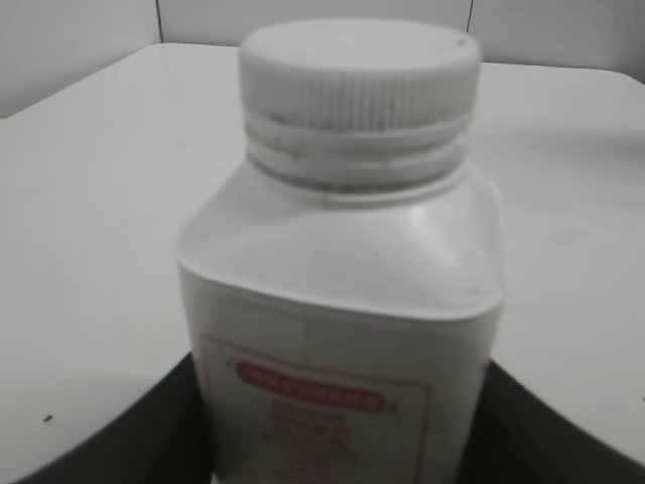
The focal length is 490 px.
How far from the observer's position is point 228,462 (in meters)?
0.093

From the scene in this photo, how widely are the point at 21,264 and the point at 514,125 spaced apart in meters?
0.380

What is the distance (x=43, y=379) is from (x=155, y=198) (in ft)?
0.440

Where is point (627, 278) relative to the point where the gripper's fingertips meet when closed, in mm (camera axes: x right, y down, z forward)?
(154, -6, 138)

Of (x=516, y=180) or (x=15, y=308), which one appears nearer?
(x=15, y=308)

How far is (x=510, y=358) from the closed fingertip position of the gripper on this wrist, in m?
0.113

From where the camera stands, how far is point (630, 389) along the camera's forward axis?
0.643ft

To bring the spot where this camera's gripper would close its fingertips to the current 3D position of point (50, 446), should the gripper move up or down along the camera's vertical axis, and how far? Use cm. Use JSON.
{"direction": "down", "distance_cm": 4.1}

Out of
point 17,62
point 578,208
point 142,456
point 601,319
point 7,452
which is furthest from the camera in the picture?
point 17,62

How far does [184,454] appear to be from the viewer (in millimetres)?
77

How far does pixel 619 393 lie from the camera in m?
0.194

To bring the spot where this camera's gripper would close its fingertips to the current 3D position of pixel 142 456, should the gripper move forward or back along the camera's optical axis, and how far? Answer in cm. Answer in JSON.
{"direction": "back", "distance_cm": 4.8}

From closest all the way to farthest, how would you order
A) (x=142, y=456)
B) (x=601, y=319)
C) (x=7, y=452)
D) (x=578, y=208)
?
(x=142, y=456) < (x=7, y=452) < (x=601, y=319) < (x=578, y=208)

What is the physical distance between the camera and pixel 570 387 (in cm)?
19.4

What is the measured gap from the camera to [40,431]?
6.79 inches

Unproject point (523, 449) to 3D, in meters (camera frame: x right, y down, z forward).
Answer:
(0.029, 0.032, 0.073)

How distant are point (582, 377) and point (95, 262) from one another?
22.7 cm

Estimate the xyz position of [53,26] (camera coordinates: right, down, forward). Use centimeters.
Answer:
(-26.4, -19.6, 48.4)

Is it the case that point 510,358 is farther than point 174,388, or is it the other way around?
point 510,358

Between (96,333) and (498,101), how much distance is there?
1.356ft

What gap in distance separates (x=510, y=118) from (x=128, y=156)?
32.2 centimetres

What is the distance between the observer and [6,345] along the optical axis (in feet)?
0.658

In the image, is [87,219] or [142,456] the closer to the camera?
[142,456]

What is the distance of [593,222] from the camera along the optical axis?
0.304m

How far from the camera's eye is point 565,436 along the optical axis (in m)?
0.077

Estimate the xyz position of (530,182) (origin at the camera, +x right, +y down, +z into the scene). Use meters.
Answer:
(0.141, -0.032, 0.343)

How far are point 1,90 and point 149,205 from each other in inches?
9.68
